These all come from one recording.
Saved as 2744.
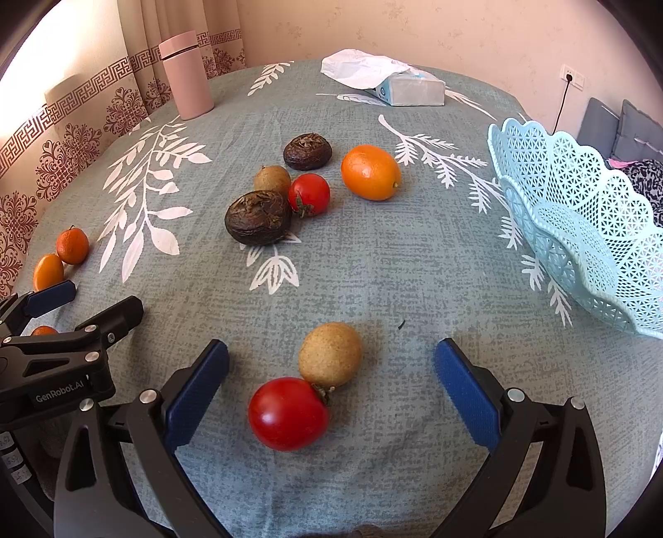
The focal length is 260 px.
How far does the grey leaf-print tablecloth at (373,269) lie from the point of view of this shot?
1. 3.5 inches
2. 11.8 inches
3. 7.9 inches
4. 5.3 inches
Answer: 4. 5.3 inches
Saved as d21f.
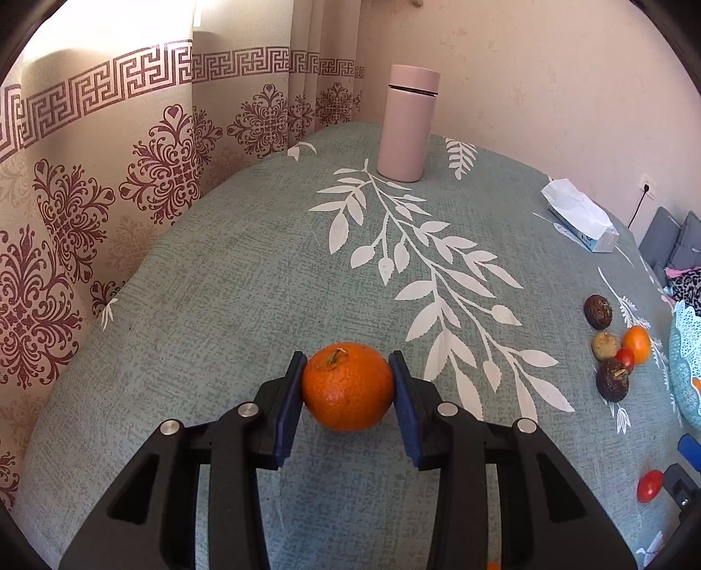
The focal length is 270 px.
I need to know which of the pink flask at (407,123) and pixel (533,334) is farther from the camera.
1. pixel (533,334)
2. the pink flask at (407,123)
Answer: 2. the pink flask at (407,123)
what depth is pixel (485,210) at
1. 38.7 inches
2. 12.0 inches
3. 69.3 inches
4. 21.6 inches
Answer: 2. 12.0 inches
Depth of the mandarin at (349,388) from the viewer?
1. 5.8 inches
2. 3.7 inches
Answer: 2. 3.7 inches
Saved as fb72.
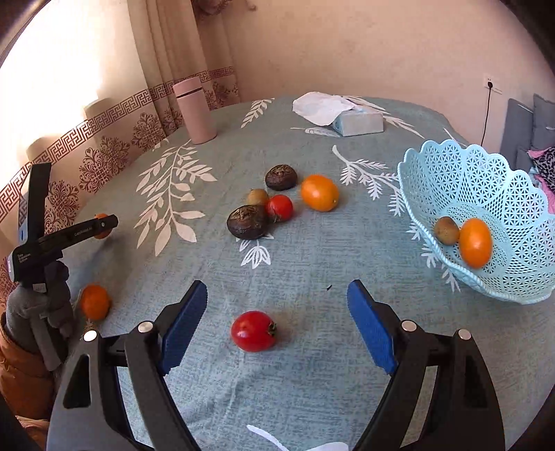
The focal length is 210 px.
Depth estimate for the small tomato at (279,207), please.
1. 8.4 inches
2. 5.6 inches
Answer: 1. 8.4 inches
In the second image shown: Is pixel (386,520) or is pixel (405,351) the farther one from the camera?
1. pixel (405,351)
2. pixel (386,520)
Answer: 1. pixel (405,351)
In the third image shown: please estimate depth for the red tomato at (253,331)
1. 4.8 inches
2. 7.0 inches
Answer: 1. 4.8 inches
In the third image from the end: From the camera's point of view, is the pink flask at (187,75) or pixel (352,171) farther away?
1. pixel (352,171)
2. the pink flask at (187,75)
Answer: 2. the pink flask at (187,75)
